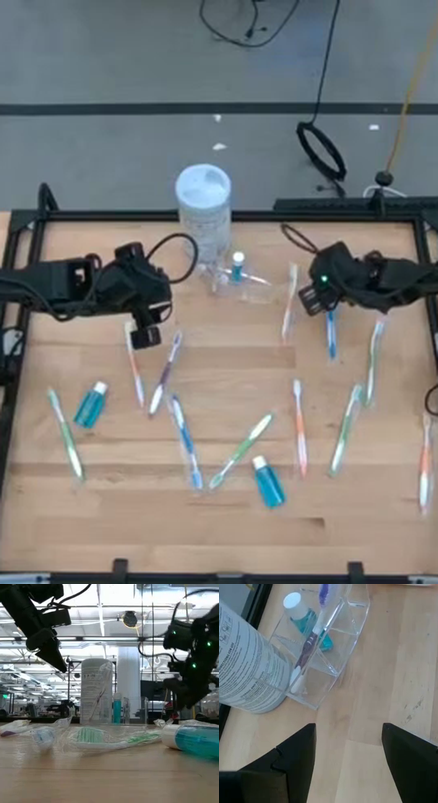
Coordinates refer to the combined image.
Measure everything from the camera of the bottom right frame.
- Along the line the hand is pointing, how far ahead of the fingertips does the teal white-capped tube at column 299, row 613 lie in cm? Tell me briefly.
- 14.6 centimetres more.
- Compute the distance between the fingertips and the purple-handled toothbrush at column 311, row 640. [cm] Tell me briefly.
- I'd put it at 12.1 centimetres.
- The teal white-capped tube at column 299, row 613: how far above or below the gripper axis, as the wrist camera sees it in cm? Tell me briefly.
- That's 6.7 centimetres up, gripper frame.
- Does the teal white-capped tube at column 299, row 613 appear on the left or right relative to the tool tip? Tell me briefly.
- From what I can see, left.
